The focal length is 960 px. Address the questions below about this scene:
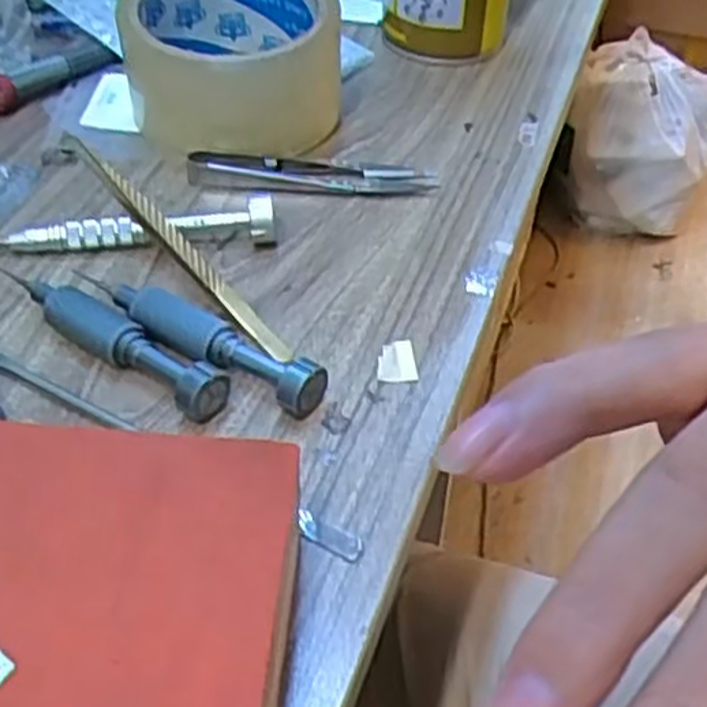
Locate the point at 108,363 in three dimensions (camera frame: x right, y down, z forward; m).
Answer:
(-0.083, 0.004, 0.327)

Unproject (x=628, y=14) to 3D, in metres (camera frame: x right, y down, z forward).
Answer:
(0.530, -0.653, 1.848)

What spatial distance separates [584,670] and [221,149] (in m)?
0.33

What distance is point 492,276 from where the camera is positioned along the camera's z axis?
37.0 cm

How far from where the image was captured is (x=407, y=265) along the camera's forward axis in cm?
37.3

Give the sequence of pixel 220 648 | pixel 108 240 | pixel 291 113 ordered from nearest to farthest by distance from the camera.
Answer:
pixel 220 648
pixel 108 240
pixel 291 113

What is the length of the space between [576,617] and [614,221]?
1542mm

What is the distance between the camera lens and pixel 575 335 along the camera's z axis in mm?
1538

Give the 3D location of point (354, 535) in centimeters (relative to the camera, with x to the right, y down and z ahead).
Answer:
(0.0, 5.3, 27.9)

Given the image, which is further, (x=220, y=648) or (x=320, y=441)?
(x=320, y=441)

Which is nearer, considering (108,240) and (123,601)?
(123,601)

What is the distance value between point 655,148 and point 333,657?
1507 millimetres

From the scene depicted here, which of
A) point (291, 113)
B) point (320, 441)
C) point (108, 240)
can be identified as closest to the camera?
point (320, 441)

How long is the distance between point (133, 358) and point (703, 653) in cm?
22.6

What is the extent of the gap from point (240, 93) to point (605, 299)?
125.7 centimetres

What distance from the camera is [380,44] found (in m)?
0.51

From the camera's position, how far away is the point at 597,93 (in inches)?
63.52

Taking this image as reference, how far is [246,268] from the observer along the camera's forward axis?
0.37 metres

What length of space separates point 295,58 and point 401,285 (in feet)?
0.38

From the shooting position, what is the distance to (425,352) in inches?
13.23

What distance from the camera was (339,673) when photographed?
24.9cm

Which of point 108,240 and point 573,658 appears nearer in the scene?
point 573,658

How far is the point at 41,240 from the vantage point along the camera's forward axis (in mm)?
372
